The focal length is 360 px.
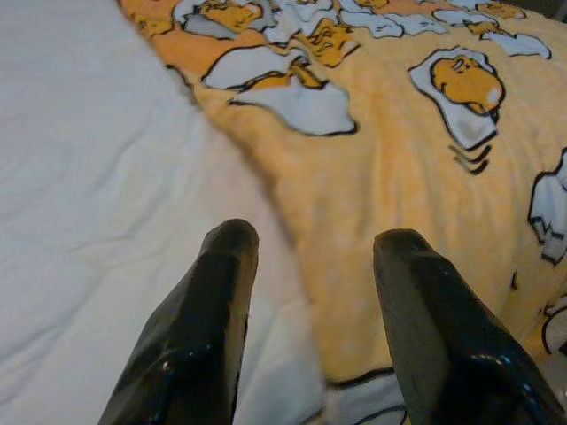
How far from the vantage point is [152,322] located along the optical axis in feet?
0.224

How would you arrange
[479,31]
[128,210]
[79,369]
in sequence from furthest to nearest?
1. [479,31]
2. [128,210]
3. [79,369]

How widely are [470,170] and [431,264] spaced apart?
29.3cm

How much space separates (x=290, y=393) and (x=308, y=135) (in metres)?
0.195

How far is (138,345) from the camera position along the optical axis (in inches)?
2.63

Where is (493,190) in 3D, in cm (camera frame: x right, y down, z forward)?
(18.8, -2.2, 32.7)

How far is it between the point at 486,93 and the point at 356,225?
0.934 ft

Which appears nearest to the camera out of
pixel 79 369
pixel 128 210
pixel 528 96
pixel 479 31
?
pixel 79 369

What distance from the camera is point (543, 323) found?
1.202 feet

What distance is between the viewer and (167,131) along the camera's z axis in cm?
33.9

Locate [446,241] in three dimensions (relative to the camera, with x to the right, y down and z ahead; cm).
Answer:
(12.8, 2.1, 29.0)

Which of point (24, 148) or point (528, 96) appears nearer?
point (24, 148)

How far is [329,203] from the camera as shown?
0.263 m

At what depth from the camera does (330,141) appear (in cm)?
30.0

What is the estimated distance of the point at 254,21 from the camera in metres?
0.515

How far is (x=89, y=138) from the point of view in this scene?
1.053ft

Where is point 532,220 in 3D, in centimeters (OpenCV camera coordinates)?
(23.0, 0.5, 33.7)

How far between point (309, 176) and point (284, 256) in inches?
2.44

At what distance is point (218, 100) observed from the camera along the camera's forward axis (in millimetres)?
356

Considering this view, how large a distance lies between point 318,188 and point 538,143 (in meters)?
0.278

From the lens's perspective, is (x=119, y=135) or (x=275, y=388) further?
(x=119, y=135)

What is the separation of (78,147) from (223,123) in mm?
127

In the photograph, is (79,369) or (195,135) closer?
(79,369)
